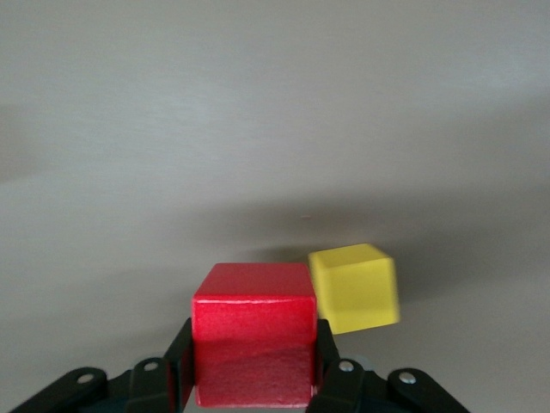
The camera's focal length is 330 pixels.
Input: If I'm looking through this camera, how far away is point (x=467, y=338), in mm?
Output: 300 mm
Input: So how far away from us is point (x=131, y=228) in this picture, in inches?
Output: 10.3 in
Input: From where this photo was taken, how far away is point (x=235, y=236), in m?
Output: 0.270 m
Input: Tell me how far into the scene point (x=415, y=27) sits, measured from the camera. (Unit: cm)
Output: 25.9 cm
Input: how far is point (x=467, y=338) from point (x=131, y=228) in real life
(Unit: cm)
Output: 30.8 cm
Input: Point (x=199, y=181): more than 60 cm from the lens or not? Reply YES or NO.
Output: NO
